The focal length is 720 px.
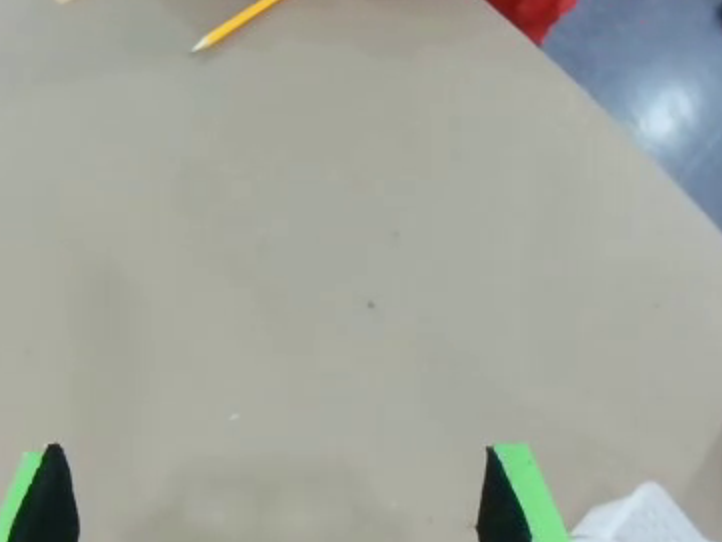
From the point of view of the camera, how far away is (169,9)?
0.522m

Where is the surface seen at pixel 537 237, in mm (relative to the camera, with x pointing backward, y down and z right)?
(-505, -24, 125)

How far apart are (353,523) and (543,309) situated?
0.630ft

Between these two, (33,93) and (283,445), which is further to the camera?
(33,93)

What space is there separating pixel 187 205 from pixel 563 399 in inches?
11.17

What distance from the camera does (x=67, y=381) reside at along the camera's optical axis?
42.3 cm

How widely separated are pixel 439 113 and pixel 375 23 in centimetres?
9.2

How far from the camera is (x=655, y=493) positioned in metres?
0.377

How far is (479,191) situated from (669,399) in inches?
7.99

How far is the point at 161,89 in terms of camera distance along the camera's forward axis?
1.634ft

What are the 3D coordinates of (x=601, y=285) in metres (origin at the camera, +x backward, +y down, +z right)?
(-0.501, 0.010, 0.173)

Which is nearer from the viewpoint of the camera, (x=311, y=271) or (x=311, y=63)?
(x=311, y=271)

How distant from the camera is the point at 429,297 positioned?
478 millimetres

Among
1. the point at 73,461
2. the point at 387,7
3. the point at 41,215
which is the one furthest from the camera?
the point at 387,7

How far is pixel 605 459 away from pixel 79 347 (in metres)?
0.353

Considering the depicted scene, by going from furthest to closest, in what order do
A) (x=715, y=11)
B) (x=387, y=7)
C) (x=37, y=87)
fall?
(x=715, y=11), (x=387, y=7), (x=37, y=87)

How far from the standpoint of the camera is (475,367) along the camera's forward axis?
46.8 cm

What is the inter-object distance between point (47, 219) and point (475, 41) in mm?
352

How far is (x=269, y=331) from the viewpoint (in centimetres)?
45.4

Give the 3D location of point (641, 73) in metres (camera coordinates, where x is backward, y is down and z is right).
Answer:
(-1.732, -0.503, 0.730)

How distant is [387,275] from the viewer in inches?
18.85

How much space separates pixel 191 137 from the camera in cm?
48.9

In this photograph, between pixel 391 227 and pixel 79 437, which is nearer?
pixel 79 437
